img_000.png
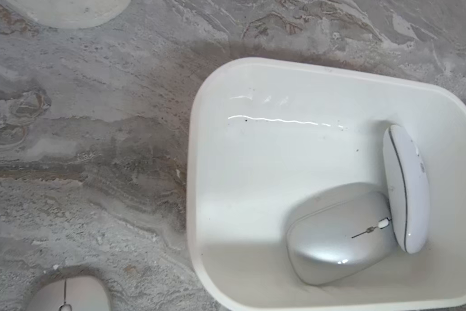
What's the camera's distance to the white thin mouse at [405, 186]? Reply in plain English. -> The camera depth at the white thin mouse at [405, 186] is 270 millimeters.
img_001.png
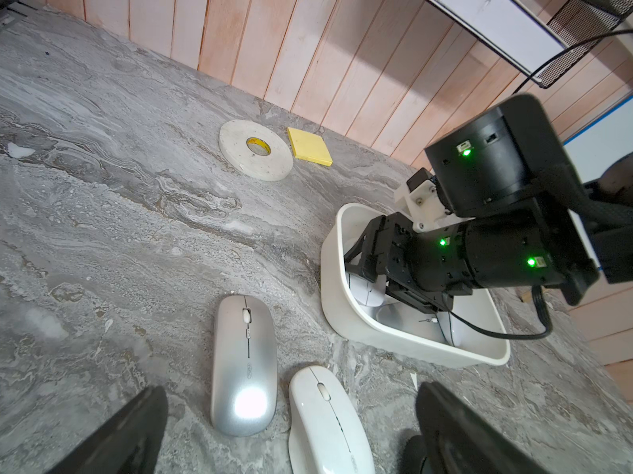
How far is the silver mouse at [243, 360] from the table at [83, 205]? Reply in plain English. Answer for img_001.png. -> Going straight from the silver mouse at [243, 360] to the table at [83, 205] covers 212 millimeters.
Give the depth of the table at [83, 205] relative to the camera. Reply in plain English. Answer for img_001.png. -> The depth of the table at [83, 205] is 262 millimeters.
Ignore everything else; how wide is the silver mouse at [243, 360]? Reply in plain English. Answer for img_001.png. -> To grasp the silver mouse at [243, 360], the gripper must open about 53 millimeters.
